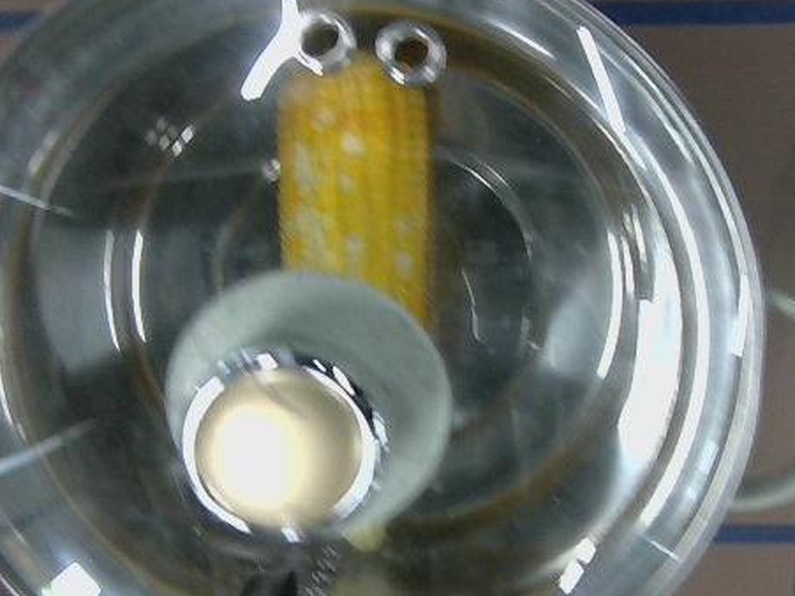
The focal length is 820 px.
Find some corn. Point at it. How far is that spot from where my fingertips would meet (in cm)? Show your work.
Where the fingertips would meet: pixel (541, 584), depth ~ 16.0 cm
Corn: pixel (355, 140), depth ~ 25.8 cm
Ahead = object depth - fingertip depth = 25.8 - 16.0 = 9.8 cm
Right of the fingertips ~ -5.1 cm
Down from the fingertips ~ -10.5 cm
Straight-line distance = sqrt(ahead**2 + right**2 + down**2) = sqrt(9.8**2 + (-5.1)**2 + (-10.5)**2) = 15.2 cm
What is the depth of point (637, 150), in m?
0.23
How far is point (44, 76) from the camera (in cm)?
22.3
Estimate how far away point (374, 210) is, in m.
0.27
